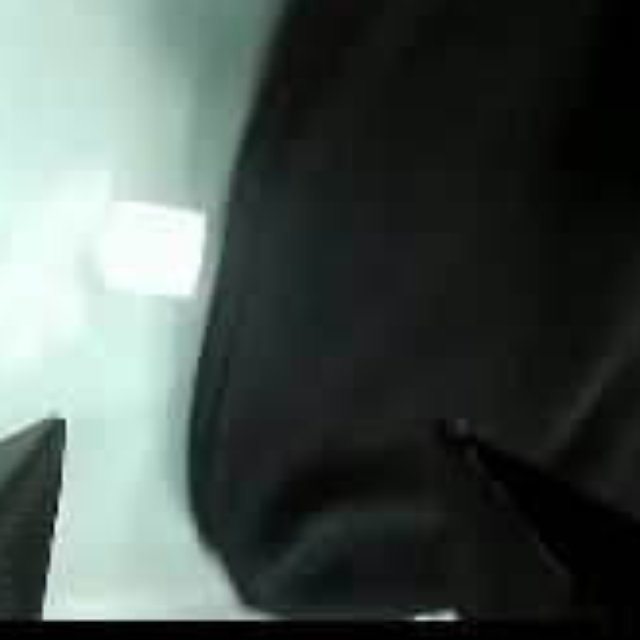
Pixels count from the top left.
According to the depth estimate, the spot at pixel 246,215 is 189 mm from the camera.
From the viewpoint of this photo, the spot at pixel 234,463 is 244 mm away.
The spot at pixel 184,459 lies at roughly 235 mm from the camera.
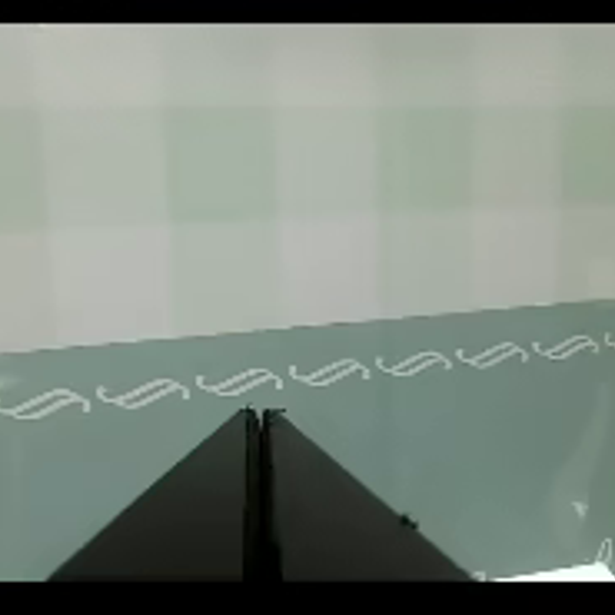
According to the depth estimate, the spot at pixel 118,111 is 262 mm from the camera.
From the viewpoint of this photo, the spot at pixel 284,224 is 288 mm away.
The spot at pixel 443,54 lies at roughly 300 mm from the camera.
